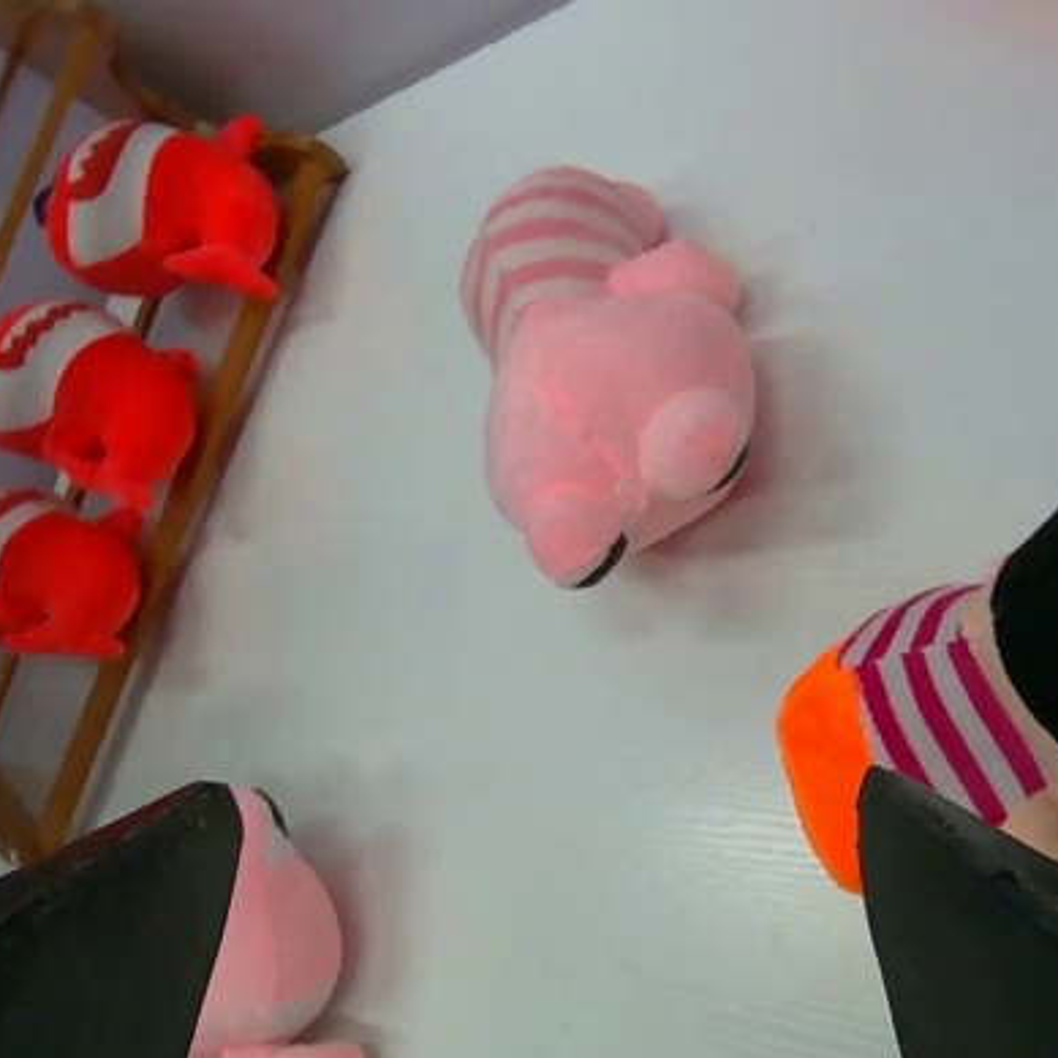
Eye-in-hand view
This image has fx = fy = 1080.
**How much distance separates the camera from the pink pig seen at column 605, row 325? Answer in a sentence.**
The pink pig seen at column 605, row 325 lies at roughly 37.0 centimetres from the camera.

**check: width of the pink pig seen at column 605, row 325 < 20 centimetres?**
Yes.

